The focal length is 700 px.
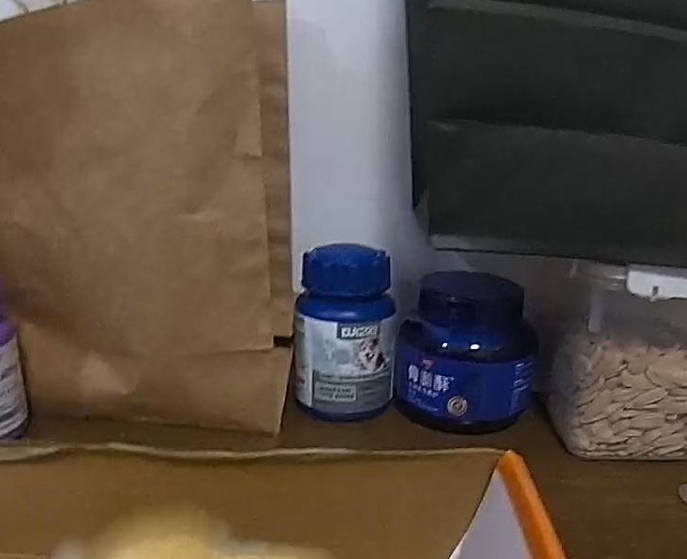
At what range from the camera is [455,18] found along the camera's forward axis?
1.053ft

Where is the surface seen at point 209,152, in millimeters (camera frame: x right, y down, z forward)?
(-73, -73, 382)

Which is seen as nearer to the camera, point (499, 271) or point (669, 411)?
point (669, 411)

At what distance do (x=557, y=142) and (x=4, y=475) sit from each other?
0.30 m

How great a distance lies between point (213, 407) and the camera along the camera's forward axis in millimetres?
410

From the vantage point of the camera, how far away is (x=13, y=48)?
1.229ft

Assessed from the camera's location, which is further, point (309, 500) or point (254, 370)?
point (254, 370)

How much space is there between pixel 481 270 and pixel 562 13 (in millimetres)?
196

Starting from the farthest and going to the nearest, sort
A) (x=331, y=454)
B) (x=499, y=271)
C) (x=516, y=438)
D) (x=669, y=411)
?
1. (x=499, y=271)
2. (x=516, y=438)
3. (x=669, y=411)
4. (x=331, y=454)

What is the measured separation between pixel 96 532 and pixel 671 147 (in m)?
0.33

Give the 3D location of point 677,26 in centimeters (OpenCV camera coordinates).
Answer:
(17.1, -13.7, 31.4)

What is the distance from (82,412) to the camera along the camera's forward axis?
0.42 meters

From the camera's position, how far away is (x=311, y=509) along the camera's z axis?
26.8 centimetres

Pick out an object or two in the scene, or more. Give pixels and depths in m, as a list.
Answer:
- black bag (635,27): 0.317 m
- seed container (635,365): 0.371 m

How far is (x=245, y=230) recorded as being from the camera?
1.295 ft

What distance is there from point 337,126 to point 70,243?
0.18m

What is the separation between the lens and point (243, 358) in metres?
0.41

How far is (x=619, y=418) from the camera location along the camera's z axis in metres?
0.38
